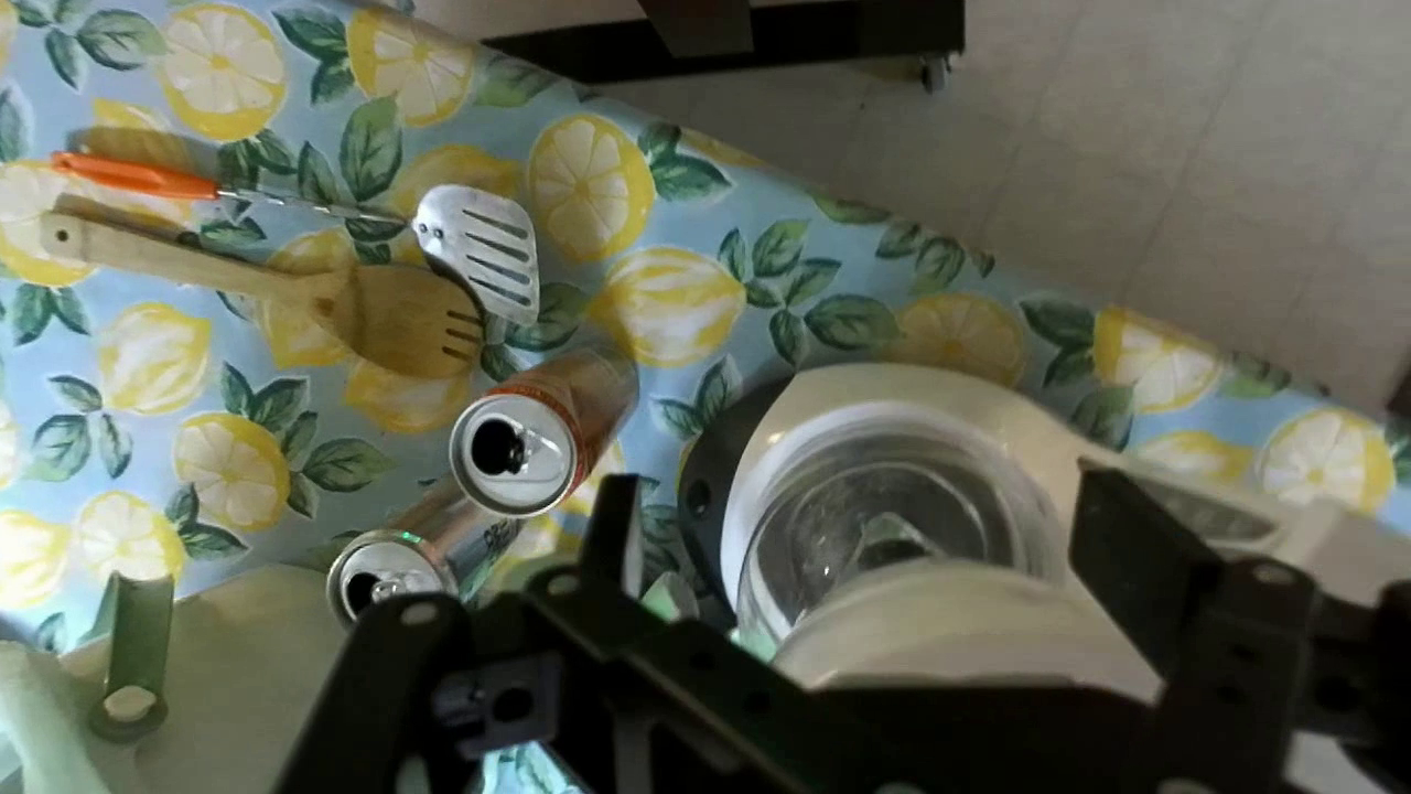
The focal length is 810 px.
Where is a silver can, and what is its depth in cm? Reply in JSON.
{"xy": [531, 433], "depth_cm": 33.4}
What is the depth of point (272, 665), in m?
0.408
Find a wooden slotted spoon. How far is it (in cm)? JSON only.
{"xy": [389, 307], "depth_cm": 48.1}
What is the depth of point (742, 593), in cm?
44.8
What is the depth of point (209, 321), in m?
0.501
